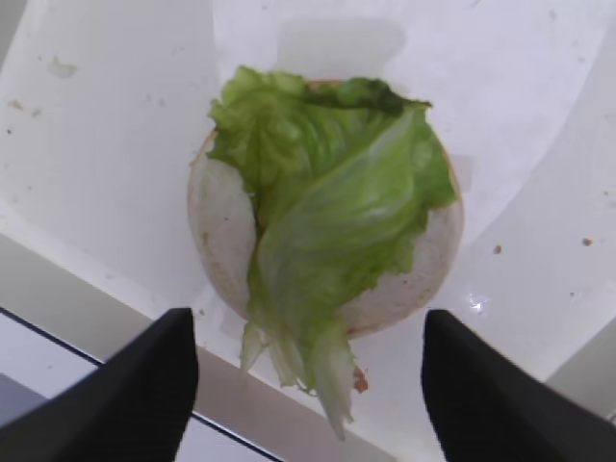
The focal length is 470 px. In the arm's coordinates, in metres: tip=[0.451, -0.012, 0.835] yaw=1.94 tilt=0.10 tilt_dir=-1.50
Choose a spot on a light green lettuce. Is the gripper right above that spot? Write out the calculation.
Light green lettuce: at (327, 222)
Going straight down, the gripper lands at: (317, 299)
Offset right in the image ≈ 0.003 m
Offset up in the image ≈ 0.025 m
Image right, in the arm's axes = (cos(yaw), sin(yaw)) = (cos(1.94), sin(1.94)) = (-0.361, 0.933)
Image up, in the arm's axes = (-sin(yaw), cos(yaw)) = (-0.933, -0.361)
Move = offset right × image right + offset up × image up = 0.003 × (-0.361, 0.933) + 0.025 × (-0.933, -0.361) = (-0.024, -0.006) m
Target = tip + move = (0.451, -0.012) + (-0.024, -0.006) = (0.427, -0.018) m
Length of the move = √((-0.024)² + (-0.006)²) = 0.025 m
Lined up (within 0.02 m)? 0.025 ≥ 0.02, so no
